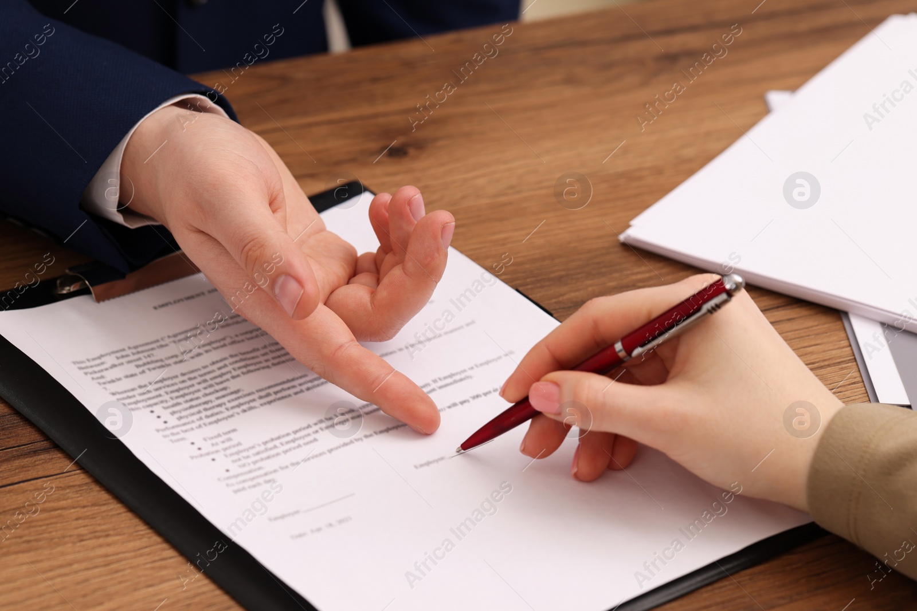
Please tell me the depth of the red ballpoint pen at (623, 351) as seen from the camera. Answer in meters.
roughly 0.393 meters
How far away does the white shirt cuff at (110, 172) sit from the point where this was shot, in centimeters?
roughly 51.4 centimeters
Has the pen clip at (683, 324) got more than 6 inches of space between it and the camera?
yep
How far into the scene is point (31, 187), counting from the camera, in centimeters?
roughly 52.0 centimeters
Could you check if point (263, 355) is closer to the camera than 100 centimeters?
yep
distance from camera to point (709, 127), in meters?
roughly 0.620 meters
